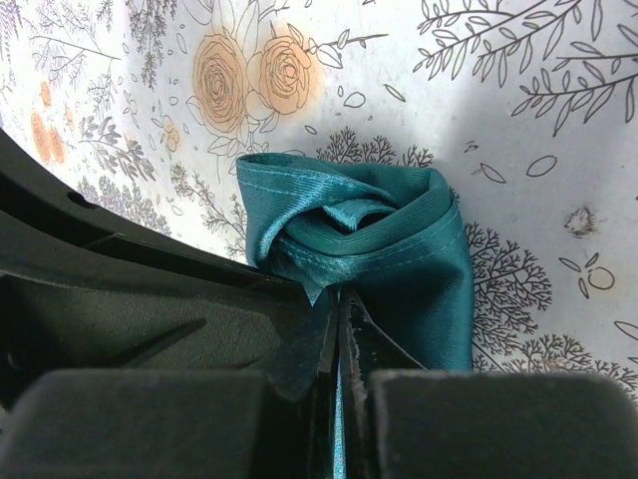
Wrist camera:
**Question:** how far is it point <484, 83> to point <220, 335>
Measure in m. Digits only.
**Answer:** 0.100

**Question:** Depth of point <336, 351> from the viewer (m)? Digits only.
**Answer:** 0.092

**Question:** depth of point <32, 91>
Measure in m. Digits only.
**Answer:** 0.359

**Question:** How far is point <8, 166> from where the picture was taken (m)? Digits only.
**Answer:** 0.125

